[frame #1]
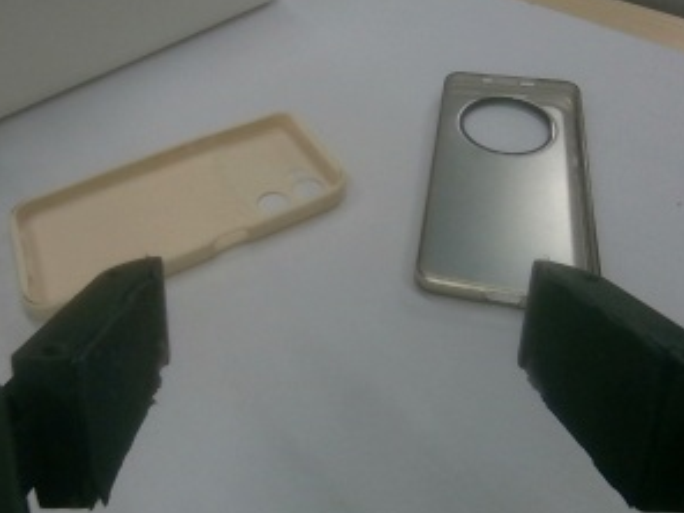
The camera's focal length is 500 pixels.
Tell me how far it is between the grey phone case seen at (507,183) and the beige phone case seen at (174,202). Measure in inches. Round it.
7 inches
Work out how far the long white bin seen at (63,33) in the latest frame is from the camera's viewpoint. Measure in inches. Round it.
12 inches
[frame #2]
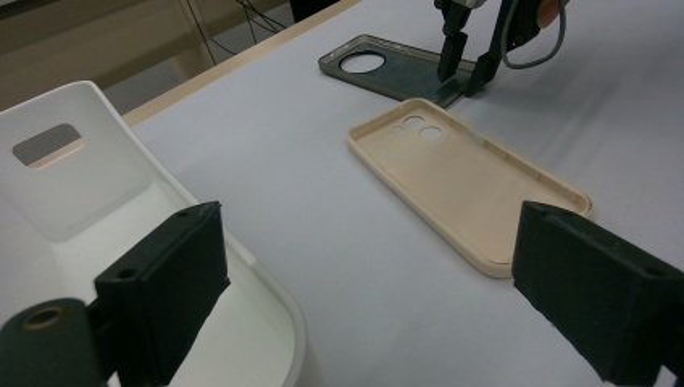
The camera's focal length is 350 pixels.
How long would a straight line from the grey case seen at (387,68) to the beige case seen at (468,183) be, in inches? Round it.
7 inches
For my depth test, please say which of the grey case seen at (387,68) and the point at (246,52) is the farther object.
the point at (246,52)
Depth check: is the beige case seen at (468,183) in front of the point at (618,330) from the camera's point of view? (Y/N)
N
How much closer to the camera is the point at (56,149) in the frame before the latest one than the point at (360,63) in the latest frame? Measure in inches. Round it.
4 inches
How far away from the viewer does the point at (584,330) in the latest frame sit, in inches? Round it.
3 inches
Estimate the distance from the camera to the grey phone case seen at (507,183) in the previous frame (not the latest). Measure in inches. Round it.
10 inches
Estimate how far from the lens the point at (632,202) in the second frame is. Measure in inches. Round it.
8 inches
